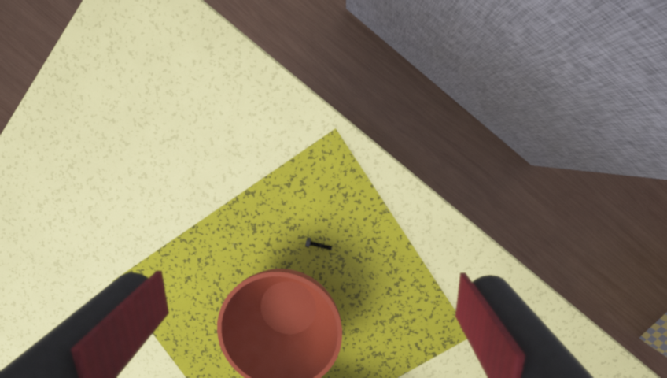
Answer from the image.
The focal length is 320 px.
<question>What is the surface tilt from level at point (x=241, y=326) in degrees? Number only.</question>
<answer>57</answer>
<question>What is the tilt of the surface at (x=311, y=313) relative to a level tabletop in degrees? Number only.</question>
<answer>1</answer>
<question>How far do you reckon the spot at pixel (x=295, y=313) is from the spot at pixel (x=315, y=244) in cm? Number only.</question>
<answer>7.7</answer>
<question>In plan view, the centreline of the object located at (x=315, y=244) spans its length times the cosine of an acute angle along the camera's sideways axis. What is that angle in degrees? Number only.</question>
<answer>13</answer>
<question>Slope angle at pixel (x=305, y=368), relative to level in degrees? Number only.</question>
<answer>71</answer>
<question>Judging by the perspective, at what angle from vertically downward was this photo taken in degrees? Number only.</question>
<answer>8</answer>
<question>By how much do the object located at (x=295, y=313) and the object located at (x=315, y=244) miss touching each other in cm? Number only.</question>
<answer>2.7</answer>
